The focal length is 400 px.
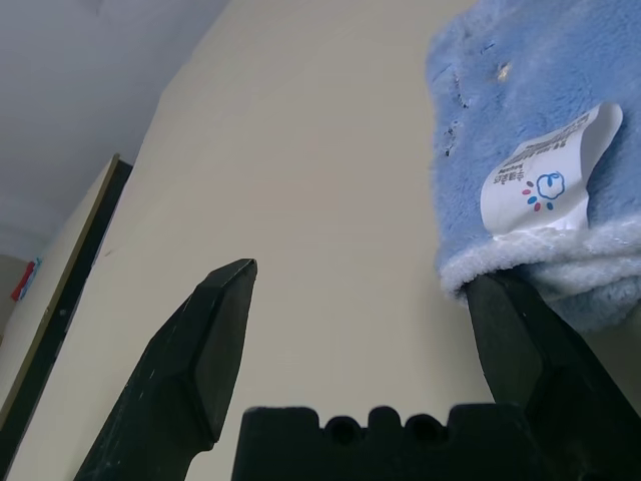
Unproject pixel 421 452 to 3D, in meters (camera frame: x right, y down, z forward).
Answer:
(0.016, 0.032, 0.059)

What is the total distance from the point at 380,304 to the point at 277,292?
0.304 feet

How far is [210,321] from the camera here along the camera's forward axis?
87mm

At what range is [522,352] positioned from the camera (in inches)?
3.31

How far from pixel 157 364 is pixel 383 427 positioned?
4.4 centimetres

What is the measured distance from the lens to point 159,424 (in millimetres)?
71

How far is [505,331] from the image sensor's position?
9.3 cm

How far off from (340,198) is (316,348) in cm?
10.0

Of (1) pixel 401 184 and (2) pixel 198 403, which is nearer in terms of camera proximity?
(2) pixel 198 403

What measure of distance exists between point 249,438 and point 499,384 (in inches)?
2.50

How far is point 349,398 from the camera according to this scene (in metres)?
0.191

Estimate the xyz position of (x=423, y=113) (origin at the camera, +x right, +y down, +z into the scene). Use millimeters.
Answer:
(67, -77, 241)

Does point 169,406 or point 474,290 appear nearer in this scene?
point 169,406

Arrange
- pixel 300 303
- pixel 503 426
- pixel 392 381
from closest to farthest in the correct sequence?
1. pixel 503 426
2. pixel 392 381
3. pixel 300 303

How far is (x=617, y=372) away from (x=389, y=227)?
0.121 metres

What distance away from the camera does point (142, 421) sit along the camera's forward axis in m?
0.067

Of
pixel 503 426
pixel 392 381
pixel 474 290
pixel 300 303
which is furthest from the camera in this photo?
pixel 300 303

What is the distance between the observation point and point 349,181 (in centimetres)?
26.6

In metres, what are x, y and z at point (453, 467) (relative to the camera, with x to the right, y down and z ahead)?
(0.020, 0.033, 0.057)

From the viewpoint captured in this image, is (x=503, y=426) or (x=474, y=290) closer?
(x=503, y=426)

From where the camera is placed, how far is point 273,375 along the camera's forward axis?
0.786ft

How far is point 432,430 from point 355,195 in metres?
0.200

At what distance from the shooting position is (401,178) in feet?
0.756
